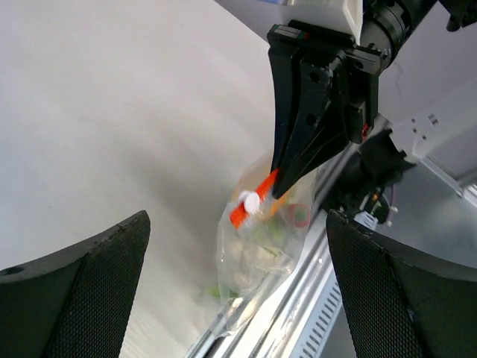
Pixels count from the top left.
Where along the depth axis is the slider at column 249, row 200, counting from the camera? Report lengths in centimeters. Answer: 21 centimetres
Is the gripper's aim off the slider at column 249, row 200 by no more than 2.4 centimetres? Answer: no
